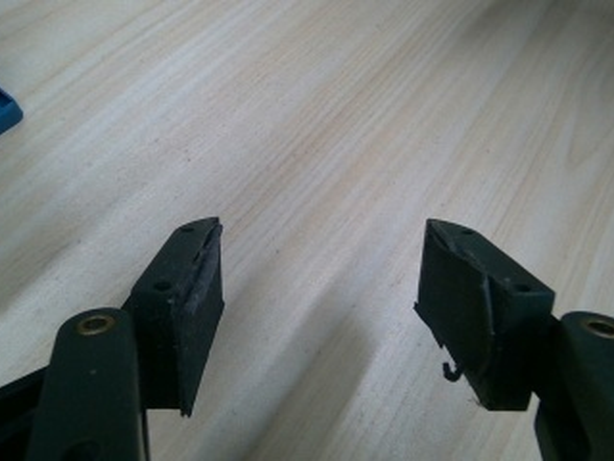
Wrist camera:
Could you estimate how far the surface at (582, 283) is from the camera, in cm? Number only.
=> 14.9
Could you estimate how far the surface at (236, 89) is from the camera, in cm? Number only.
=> 14.7
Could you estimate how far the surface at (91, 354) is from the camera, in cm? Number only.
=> 5.9
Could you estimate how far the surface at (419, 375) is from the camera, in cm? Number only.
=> 12.2
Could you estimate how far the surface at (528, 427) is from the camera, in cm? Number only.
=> 12.4
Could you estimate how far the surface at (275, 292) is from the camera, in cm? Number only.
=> 12.1
